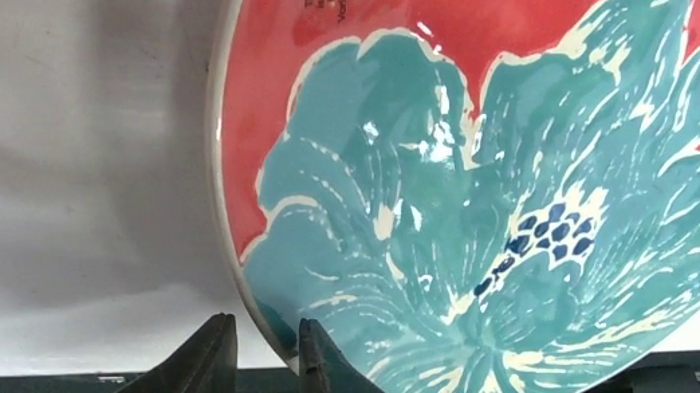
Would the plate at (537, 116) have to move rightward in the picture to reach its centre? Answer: no
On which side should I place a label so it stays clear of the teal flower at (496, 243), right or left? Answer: left
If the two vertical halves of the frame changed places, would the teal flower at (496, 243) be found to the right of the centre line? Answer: no
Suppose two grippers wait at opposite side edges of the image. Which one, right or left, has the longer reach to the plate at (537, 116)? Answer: left
